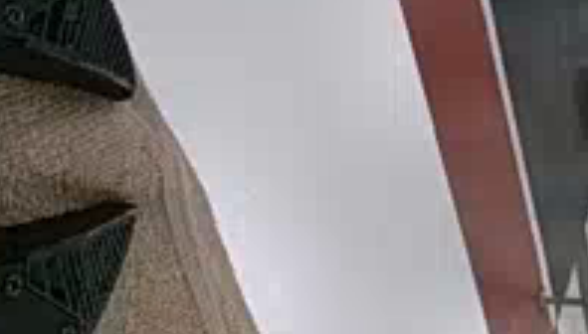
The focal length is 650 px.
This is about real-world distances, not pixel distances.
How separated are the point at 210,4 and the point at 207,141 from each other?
0.173ft

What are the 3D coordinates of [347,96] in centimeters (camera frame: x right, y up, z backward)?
(2.8, 3.5, -32.3)

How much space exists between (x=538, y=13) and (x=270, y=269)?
361.7cm

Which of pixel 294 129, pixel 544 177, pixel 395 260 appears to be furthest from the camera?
pixel 544 177

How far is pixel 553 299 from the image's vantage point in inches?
128.50

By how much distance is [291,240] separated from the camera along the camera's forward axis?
28.6 cm

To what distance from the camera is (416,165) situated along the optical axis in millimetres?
381

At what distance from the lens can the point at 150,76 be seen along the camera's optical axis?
0.740ft

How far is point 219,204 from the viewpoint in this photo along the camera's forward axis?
0.821 feet

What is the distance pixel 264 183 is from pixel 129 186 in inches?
2.69

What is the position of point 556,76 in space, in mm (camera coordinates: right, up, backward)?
(1584, 549, -3752)

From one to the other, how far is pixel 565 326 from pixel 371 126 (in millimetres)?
3868

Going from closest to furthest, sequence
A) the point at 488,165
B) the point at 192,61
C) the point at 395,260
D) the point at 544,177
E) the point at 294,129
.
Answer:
1. the point at 192,61
2. the point at 294,129
3. the point at 395,260
4. the point at 488,165
5. the point at 544,177

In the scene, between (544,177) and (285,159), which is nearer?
(285,159)

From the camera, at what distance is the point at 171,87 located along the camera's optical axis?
23.3 centimetres

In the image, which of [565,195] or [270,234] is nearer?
[270,234]

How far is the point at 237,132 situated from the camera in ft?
0.852

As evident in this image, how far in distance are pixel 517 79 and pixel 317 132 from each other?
3.095 m

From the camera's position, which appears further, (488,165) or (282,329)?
(488,165)

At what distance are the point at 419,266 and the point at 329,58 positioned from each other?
14.4 cm

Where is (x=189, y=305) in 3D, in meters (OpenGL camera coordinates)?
(-0.036, -0.048, -0.230)

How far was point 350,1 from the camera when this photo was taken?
0.328 meters

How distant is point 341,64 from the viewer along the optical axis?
1.052 ft
